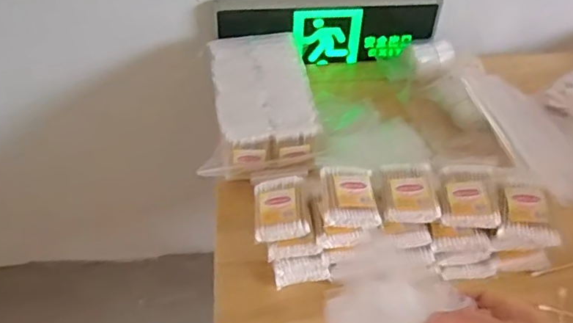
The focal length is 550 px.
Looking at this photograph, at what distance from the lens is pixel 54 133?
1697 mm

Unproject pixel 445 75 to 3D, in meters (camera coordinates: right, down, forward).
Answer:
(0.227, -0.122, 0.785)

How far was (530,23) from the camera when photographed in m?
0.890

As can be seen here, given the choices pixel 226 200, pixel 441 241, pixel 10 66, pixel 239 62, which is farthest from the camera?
pixel 10 66

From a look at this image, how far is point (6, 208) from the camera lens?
1633 millimetres

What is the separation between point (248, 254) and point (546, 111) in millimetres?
473

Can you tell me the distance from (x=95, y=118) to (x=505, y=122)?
1323 mm

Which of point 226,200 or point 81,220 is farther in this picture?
point 81,220

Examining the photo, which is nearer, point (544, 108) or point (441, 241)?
point (441, 241)

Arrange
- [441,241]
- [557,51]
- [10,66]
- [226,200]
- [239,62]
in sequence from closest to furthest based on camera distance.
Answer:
[441,241]
[226,200]
[239,62]
[557,51]
[10,66]

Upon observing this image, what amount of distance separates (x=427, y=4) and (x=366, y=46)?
0.109 meters

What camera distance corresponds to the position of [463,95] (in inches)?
30.26

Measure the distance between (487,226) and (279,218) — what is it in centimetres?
21.2

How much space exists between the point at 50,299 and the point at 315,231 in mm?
813

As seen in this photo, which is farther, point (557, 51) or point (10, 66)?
point (10, 66)

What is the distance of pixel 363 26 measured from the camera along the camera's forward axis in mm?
835

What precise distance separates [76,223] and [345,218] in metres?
1.378

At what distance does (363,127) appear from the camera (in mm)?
764

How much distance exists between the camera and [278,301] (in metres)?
0.584

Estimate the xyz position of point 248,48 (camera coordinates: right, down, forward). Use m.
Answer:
(-0.054, -0.160, 0.770)

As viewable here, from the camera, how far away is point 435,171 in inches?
24.56

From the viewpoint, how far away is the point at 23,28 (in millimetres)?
1603

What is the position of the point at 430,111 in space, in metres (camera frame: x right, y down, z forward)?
(0.199, -0.070, 0.764)
